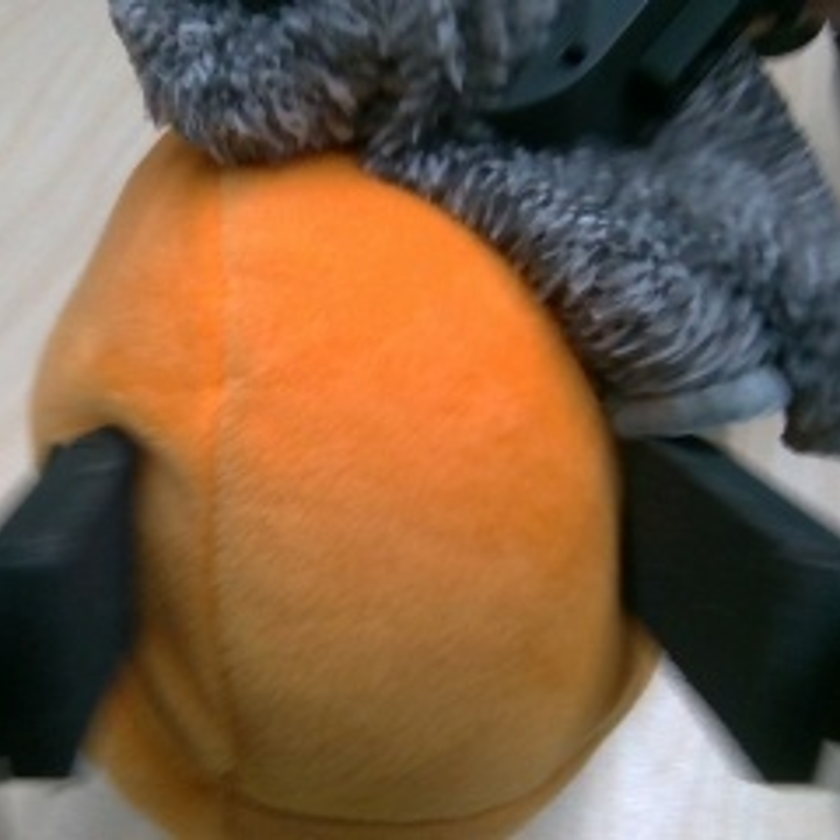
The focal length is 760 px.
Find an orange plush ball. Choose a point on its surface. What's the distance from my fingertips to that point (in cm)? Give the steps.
Where the fingertips would meet: at (379, 470), depth ≈ 11.4 cm
Orange plush ball: at (393, 656), depth ≈ 7.9 cm
Forward = object depth − fingertip depth = 7.9 − 11.4 = -3.5 cm
Right of the fingertips ≈ -0.1 cm
Down from the fingertips ≈ 1.7 cm
Total distance = √(forward² + right² + down²) = √((-3.5)² + (-0.1)² + 1.7²) = 3.9 cm
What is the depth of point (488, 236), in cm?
10.5
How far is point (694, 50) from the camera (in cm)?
10.2
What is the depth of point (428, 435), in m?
0.088
